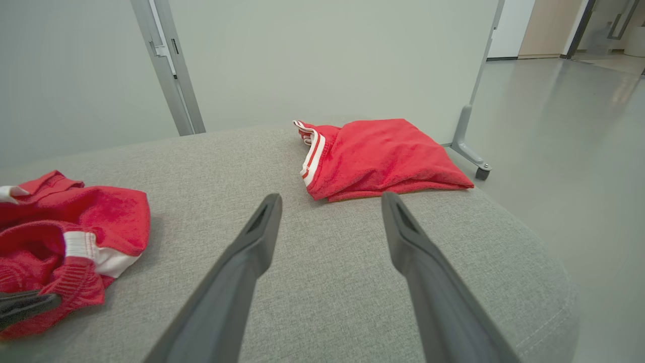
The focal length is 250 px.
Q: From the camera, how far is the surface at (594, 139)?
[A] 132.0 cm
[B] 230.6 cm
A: A
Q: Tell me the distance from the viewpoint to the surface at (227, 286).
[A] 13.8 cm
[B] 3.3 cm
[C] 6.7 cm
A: C
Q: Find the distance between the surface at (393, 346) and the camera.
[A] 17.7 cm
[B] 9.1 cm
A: A
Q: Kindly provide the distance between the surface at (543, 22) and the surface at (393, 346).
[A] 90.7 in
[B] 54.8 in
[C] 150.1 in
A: C
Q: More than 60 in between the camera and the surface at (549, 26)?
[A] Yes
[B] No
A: A
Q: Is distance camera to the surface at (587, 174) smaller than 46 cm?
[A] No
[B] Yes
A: A
